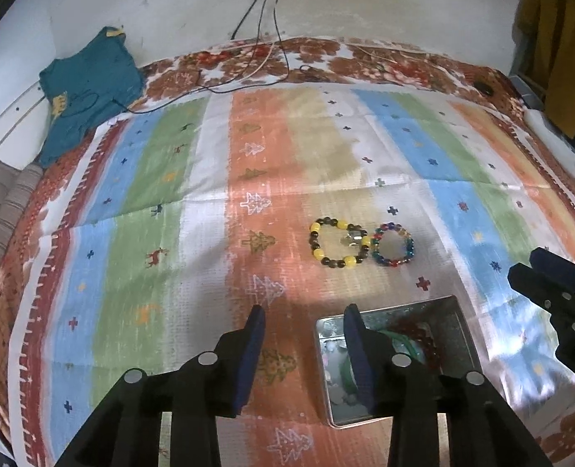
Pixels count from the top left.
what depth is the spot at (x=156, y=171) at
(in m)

Around 0.407 meters.

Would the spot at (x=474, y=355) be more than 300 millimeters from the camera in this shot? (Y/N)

N

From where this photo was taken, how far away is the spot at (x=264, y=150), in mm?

It's about 429 millimeters away.

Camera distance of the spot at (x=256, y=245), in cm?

Looks like 31.0 centimeters.

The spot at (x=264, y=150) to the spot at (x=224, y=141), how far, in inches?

Estimated: 3.4 inches.

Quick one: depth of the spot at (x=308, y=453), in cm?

That's 16.5 centimeters.

